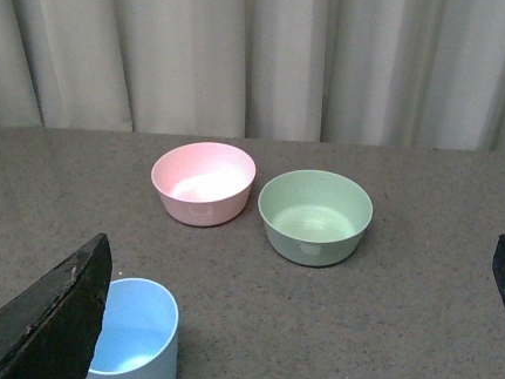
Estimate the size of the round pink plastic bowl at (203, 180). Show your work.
Physical span ≈ 11.2 cm
Opposite edges: (154, 184), (251, 184)
Span in the image = 251 - 154 = 97 px
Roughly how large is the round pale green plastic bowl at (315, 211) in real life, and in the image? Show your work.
Physical span ≈ 11.3 cm
Opposite edges: (263, 218), (370, 218)
Span in the image = 370 - 263 = 107 px
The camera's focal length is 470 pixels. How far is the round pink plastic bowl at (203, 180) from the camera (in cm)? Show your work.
Depth = focal length · physical span / span in the image = 470 · 11.2 / 97 = 54.3 cm
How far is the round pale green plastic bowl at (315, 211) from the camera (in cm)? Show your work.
Depth = focal length · physical span / span in the image = 470 · 11.3 / 107 = 49.6 cm
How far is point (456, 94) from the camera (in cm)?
66.7
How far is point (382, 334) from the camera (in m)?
0.402
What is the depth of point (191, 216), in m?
0.509
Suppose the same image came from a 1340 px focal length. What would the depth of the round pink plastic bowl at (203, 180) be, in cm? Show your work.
Depth = focal length · physical span / span in the image = 1340 · 11.2 / 97 = 154.7 cm
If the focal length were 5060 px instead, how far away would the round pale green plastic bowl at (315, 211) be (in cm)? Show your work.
Depth = focal length · physical span / span in the image = 5060 · 11.3 / 107 = 534.4 cm
